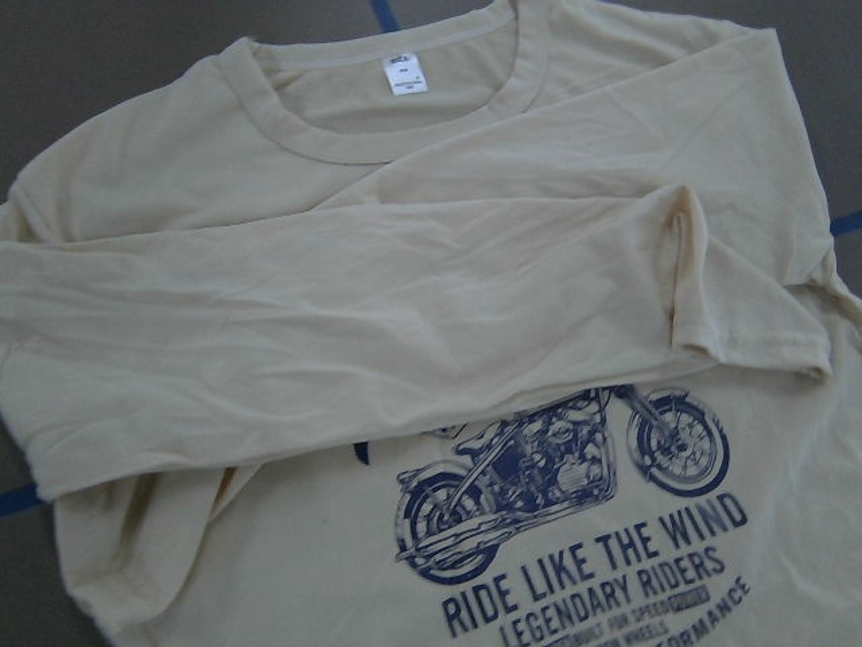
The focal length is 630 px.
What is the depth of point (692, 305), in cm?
32.1
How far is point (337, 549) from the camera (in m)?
0.28
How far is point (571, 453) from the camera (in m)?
0.30
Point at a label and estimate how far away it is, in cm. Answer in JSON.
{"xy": [402, 68], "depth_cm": 35.4}
